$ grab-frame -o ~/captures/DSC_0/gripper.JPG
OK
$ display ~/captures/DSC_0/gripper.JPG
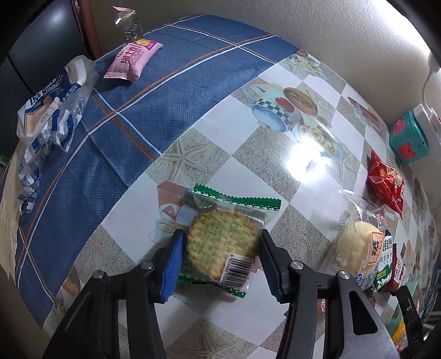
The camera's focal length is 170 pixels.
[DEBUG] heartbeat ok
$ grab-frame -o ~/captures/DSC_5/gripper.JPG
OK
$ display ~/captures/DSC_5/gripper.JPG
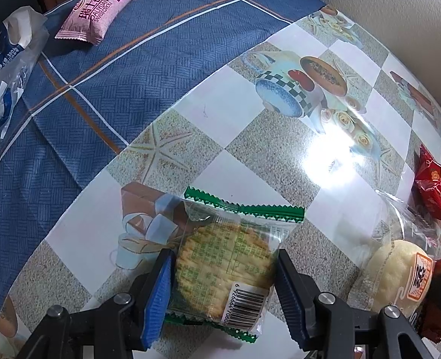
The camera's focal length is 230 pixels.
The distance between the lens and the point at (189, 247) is 10.4 cm.
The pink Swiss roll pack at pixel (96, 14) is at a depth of 14.9 cm.
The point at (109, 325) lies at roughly 5.6 cm from the camera.
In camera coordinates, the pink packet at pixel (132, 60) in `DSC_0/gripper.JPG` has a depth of 14.2 cm.
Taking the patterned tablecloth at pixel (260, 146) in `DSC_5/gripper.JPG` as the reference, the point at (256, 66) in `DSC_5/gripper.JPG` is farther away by 2.6 cm.
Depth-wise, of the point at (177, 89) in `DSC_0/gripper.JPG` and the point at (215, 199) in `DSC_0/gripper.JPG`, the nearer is the point at (215, 199) in `DSC_0/gripper.JPG`.
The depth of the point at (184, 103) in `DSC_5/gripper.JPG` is 15.7 cm.
